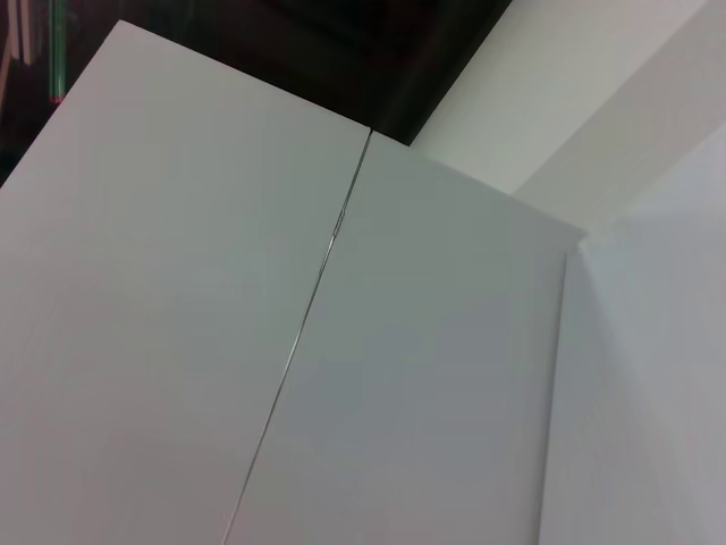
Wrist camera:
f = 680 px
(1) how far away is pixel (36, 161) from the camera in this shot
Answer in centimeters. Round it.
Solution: About 85 cm
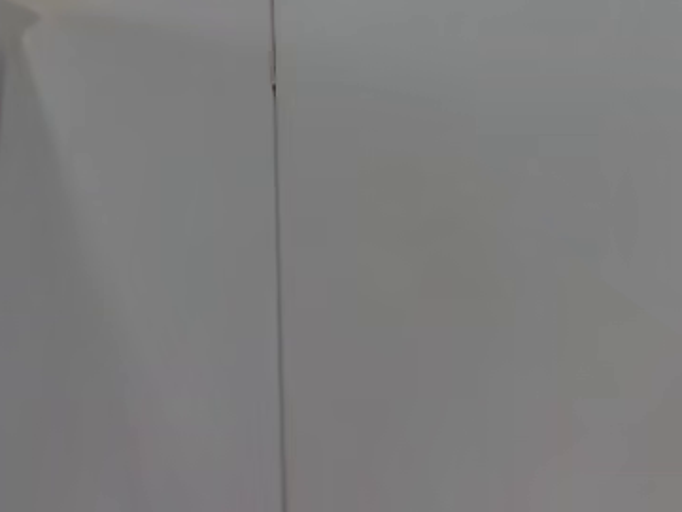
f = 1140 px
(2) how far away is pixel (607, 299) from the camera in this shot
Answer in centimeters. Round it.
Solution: About 67 cm
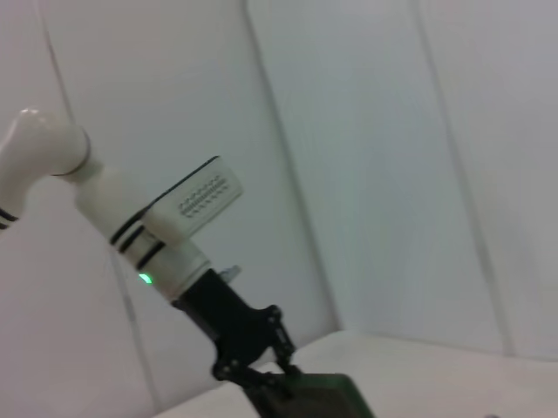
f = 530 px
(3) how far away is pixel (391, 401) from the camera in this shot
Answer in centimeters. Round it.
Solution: About 70 cm
